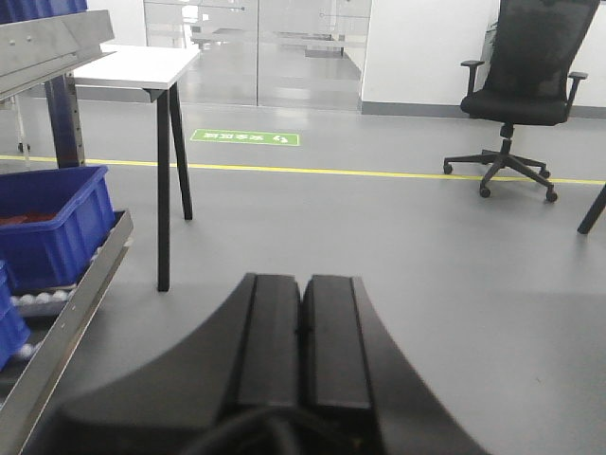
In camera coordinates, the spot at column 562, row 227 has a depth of two hundred twenty-seven centimetres.
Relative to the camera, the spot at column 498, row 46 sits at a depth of two hundred seventy-one centimetres.
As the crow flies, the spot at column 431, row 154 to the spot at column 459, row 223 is one hundred one centimetres.
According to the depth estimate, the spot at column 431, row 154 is three hundred fifteen centimetres from the camera.
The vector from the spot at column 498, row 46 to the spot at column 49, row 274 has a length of two hundred sixty-two centimetres.
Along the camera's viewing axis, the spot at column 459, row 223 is two hundred twenty-four centimetres out.
